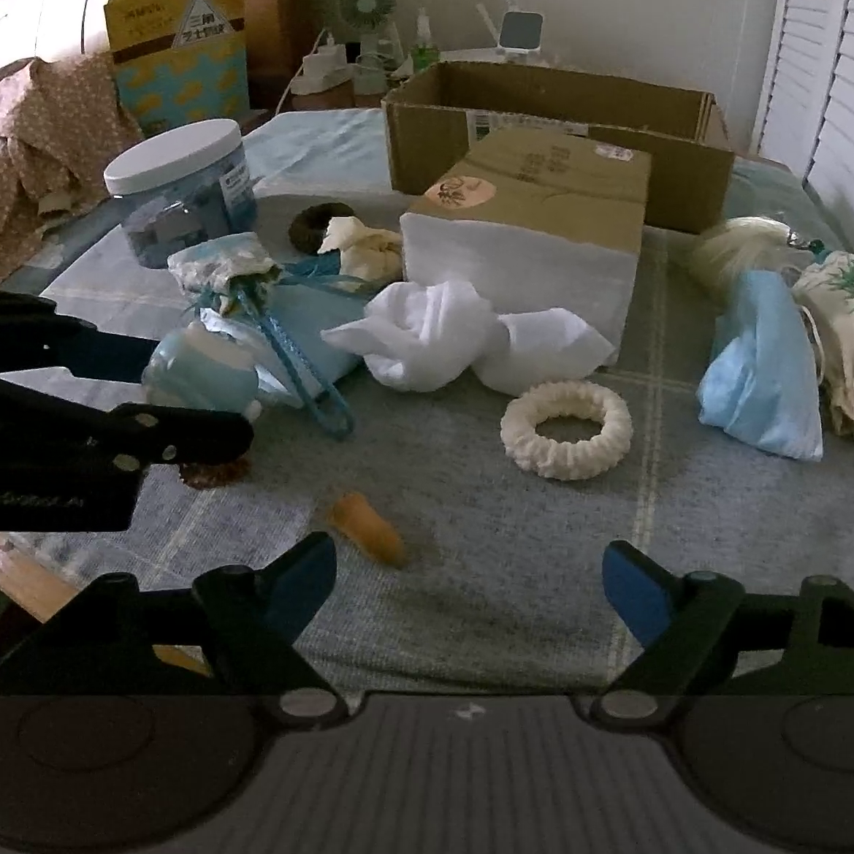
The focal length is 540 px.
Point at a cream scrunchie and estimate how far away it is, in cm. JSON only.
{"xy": [588, 401], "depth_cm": 20.2}
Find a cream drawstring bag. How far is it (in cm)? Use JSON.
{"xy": [852, 302], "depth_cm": 19.4}
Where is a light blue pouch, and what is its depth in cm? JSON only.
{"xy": [758, 388], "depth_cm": 17.9}
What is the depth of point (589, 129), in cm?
28.6
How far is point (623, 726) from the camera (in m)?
0.051
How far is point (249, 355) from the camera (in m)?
0.192
